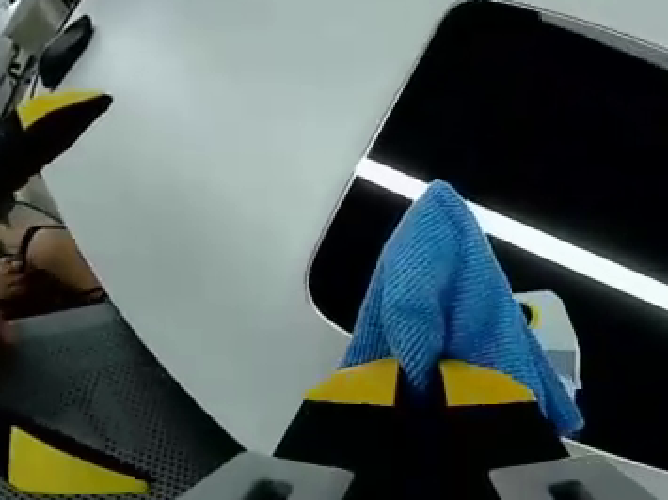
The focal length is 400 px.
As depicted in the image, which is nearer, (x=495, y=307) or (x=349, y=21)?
(x=495, y=307)

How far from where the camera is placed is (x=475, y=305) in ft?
0.35

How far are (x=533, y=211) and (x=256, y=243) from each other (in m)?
0.12

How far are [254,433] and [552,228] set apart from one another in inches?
5.97

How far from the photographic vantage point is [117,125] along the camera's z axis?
266mm

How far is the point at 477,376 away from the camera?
93mm

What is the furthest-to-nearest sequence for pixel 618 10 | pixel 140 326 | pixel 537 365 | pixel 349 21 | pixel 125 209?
pixel 125 209 → pixel 140 326 → pixel 349 21 → pixel 618 10 → pixel 537 365

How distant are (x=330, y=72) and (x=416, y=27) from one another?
4.9 cm

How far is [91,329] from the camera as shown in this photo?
0.682 feet

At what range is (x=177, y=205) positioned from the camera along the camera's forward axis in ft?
0.69

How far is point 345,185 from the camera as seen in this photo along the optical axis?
16.6 centimetres

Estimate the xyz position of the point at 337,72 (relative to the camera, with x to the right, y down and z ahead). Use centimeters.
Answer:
(0.0, -8.8, 18.2)

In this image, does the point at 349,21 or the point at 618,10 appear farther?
the point at 349,21

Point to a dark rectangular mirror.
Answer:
[640, 218]

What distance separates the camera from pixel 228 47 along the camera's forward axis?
22.4 cm

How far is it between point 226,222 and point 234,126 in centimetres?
5.4

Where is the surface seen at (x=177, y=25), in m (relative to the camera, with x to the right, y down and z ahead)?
(-0.133, -0.171, 0.263)

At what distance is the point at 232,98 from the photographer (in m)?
0.21
